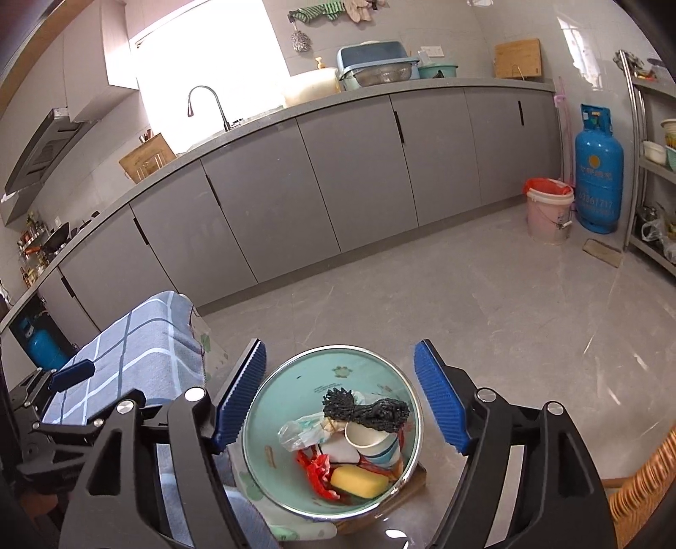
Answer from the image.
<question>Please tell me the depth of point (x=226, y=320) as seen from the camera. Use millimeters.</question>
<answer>The camera is 1199 millimeters from point (x=226, y=320).</answer>
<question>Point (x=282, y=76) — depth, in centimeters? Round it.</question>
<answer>It's roughly 119 centimeters from the lens.</answer>
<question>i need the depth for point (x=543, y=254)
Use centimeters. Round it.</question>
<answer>The camera is 89 centimeters from point (x=543, y=254).</answer>
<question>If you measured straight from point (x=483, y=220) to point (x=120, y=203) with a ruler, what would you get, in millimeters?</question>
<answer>It's about 1850 millimeters.</answer>
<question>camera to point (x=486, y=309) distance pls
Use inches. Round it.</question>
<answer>I'd say 31 inches.</answer>
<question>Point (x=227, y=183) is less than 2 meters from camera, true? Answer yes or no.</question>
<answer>Yes.</answer>
